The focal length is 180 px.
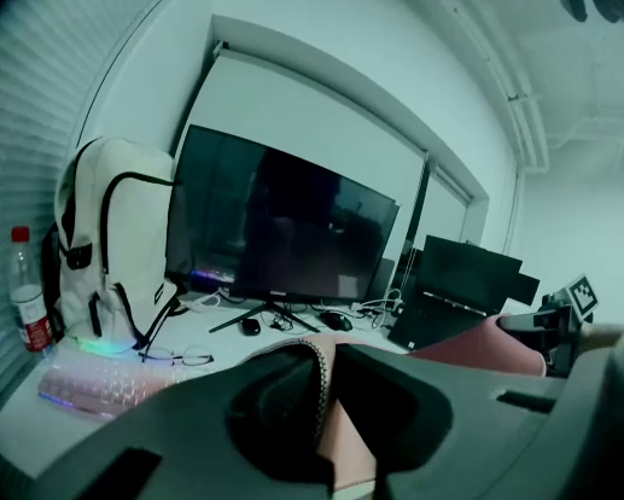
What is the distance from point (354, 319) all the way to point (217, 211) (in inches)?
23.10

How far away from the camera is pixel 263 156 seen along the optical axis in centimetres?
39.9

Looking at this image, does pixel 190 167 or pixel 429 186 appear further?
pixel 429 186

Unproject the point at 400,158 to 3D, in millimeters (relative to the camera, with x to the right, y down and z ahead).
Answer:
(512, -548, 945)

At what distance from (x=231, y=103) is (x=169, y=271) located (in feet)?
2.249

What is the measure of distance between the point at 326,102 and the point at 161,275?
3.093 feet

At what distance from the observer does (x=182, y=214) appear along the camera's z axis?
378 mm

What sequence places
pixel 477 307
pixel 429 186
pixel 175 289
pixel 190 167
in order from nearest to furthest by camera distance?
1. pixel 190 167
2. pixel 175 289
3. pixel 477 307
4. pixel 429 186

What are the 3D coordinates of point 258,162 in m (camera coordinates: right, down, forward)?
(-0.126, -0.204, 0.399)

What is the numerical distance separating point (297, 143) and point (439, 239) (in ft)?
2.327

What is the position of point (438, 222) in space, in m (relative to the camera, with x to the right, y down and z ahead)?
(1.015, -0.227, 1.263)

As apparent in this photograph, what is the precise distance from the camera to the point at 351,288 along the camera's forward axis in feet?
1.890

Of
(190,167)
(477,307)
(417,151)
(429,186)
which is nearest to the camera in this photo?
(190,167)

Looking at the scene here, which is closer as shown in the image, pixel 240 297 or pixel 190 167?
pixel 190 167

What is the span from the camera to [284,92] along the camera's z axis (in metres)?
0.666

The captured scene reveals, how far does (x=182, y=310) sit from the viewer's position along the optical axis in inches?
17.44

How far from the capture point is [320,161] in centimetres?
79.5

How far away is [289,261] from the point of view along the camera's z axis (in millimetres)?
486

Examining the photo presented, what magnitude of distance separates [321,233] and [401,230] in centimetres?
77.9

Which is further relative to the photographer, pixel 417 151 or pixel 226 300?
pixel 417 151

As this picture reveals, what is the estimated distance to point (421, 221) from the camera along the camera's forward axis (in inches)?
46.29

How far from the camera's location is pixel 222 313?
1.640 feet

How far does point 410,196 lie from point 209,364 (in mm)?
1239
